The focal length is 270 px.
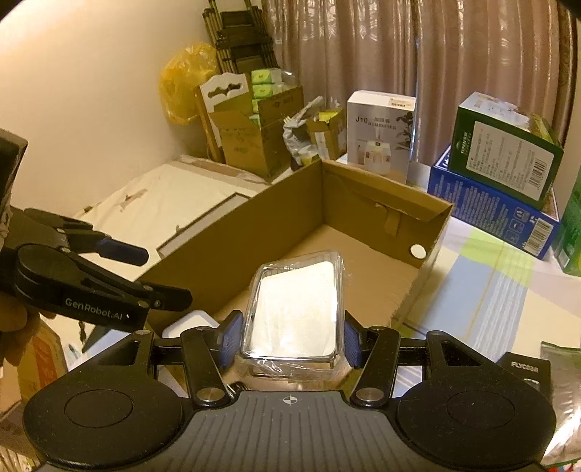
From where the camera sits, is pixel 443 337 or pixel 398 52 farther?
pixel 398 52

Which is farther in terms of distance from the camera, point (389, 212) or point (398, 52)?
point (398, 52)

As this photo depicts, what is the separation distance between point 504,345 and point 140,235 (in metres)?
1.184

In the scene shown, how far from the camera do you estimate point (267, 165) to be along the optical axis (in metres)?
1.191

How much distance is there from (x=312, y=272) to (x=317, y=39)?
1750mm

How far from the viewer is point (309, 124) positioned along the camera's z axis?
3.498ft

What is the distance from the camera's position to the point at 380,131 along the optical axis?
476mm

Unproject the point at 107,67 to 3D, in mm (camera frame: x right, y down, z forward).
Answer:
(-959, -970, 937)

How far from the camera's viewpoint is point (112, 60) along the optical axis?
935mm

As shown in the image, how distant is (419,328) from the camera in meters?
0.316

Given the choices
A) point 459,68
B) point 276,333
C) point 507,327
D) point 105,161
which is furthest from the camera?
point 105,161

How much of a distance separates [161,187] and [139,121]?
1.465 ft

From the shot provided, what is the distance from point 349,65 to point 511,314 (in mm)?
1561

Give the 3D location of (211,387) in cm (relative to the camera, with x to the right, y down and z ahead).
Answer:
(-1.9, 3.4, 6.0)

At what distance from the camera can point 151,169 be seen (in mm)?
1450

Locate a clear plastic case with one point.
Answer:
(296,309)

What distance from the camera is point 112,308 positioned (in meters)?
0.120

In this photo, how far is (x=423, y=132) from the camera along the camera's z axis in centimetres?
126.9
